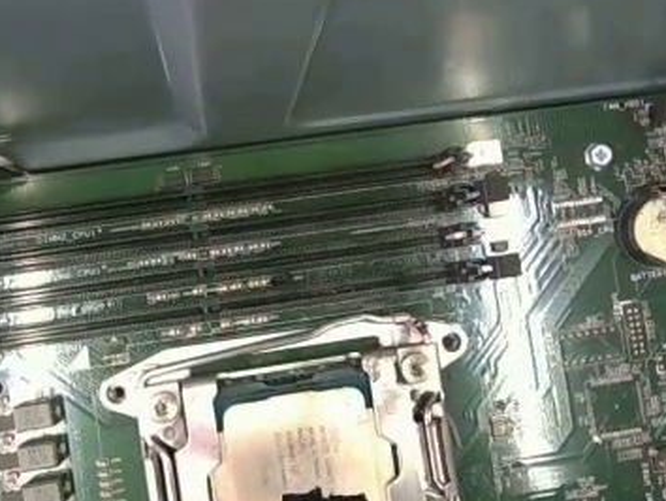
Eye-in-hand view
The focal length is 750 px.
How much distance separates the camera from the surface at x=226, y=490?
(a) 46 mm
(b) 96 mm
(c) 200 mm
c
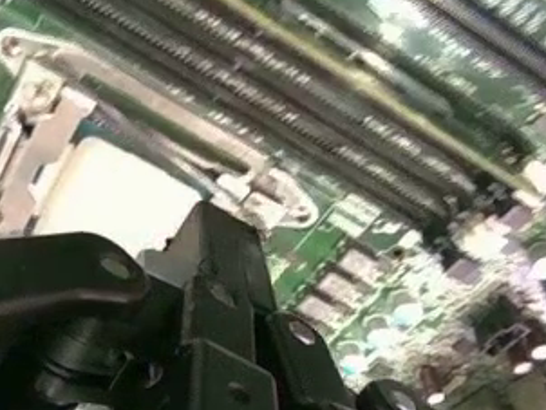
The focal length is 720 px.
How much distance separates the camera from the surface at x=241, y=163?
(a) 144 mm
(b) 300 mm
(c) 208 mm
c
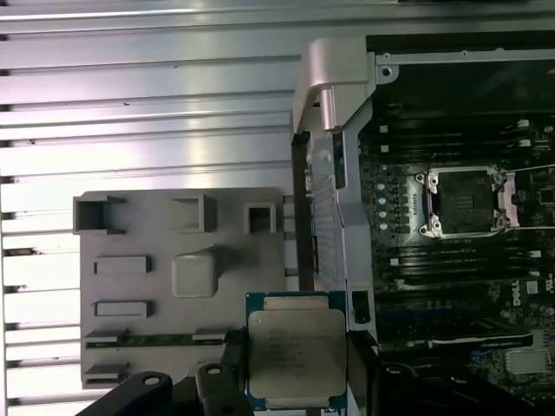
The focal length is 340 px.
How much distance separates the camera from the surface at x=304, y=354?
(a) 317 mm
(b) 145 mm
b
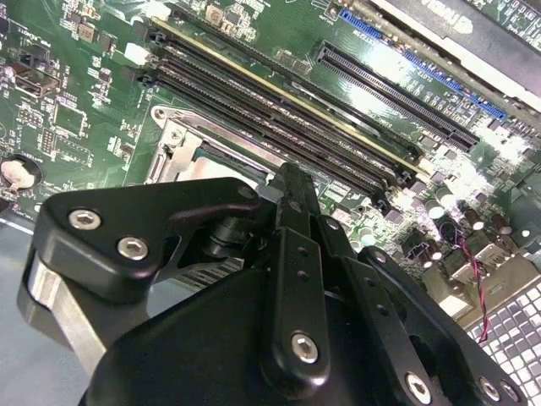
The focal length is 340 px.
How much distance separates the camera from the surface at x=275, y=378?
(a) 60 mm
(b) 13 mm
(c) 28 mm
a
